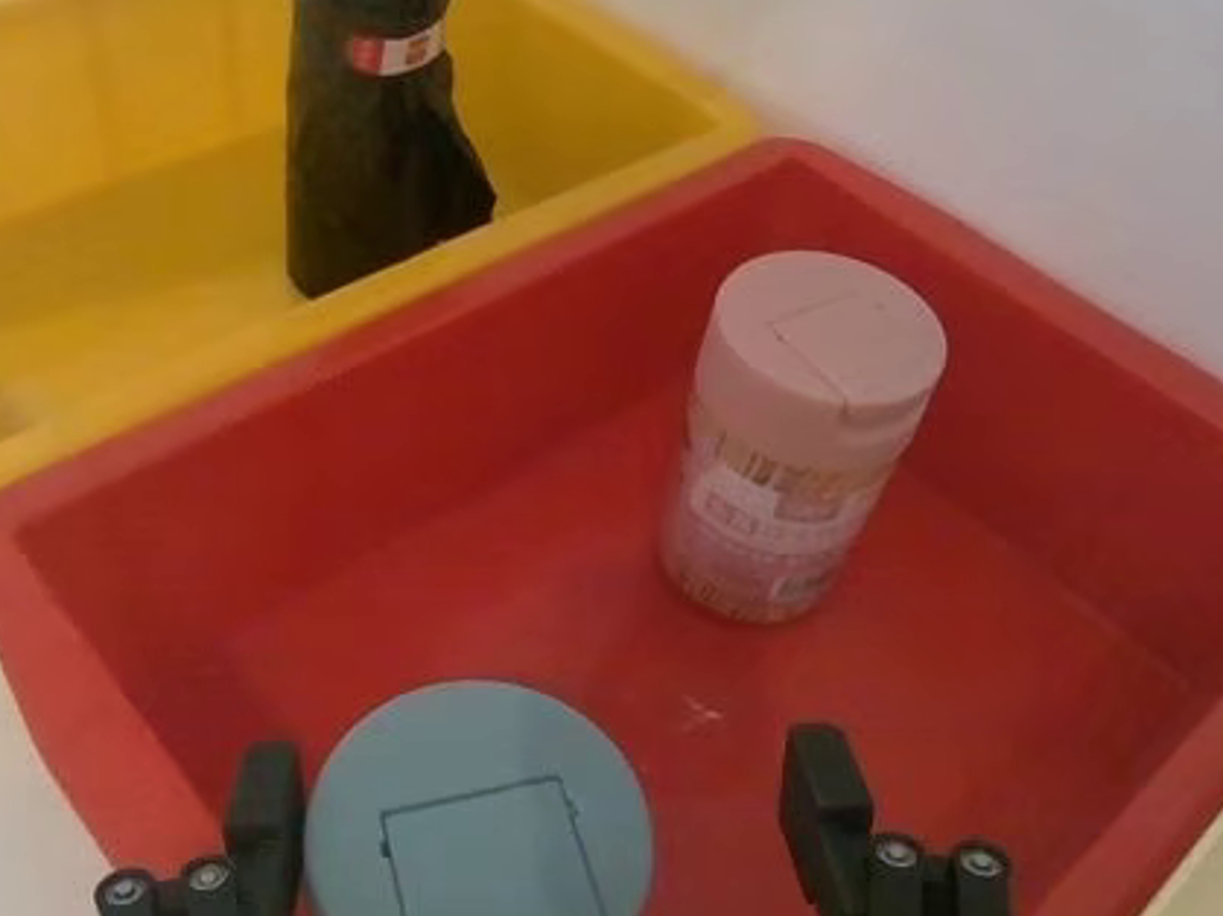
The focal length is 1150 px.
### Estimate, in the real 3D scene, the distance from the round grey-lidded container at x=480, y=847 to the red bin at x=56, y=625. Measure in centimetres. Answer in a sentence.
The Euclidean distance from the round grey-lidded container at x=480, y=847 to the red bin at x=56, y=625 measures 8.4 centimetres.

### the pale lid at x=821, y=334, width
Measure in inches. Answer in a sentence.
The pale lid at x=821, y=334 is approximately 1.8 inches in width.

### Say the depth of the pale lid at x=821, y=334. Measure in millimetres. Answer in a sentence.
The pale lid at x=821, y=334 lies at roughly 239 millimetres from the camera.

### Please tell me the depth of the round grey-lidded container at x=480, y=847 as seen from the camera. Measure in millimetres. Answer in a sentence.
Looking through the camera, the round grey-lidded container at x=480, y=847 is about 159 millimetres away.

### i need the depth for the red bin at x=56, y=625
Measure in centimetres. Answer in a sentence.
The distance between the lens and the red bin at x=56, y=625 is 19.4 centimetres.

